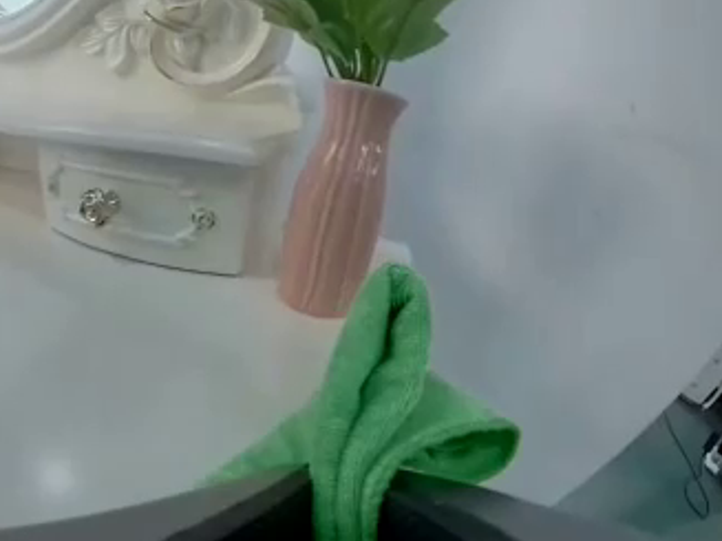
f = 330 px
> Let's figure out how wide the vase at (x=334, y=199) is. (Unit: cm)
4.8 cm
> How far is it from the cloth at (x=380, y=407) over to the vase at (x=334, y=199)? (Unit: cm)
11.1 cm
> Looking at this photo, is the vase at (x=334, y=199) or the cloth at (x=380, y=407) farther from where the picture was taken?
The vase
